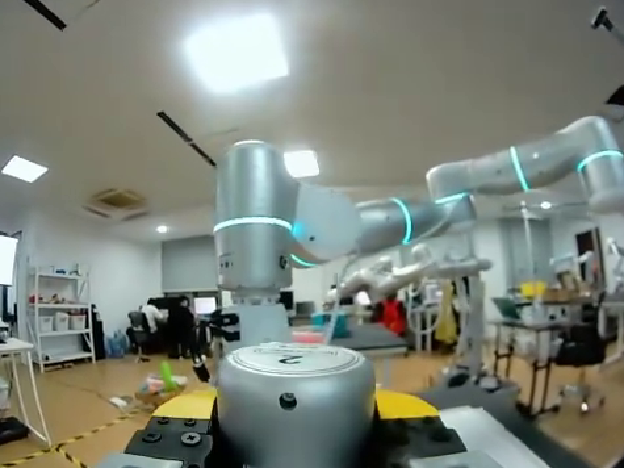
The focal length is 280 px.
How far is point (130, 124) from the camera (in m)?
1.946
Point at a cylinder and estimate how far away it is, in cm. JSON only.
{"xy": [255, 187], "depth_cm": 31.7}
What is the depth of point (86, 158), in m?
2.232
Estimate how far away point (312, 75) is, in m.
1.745
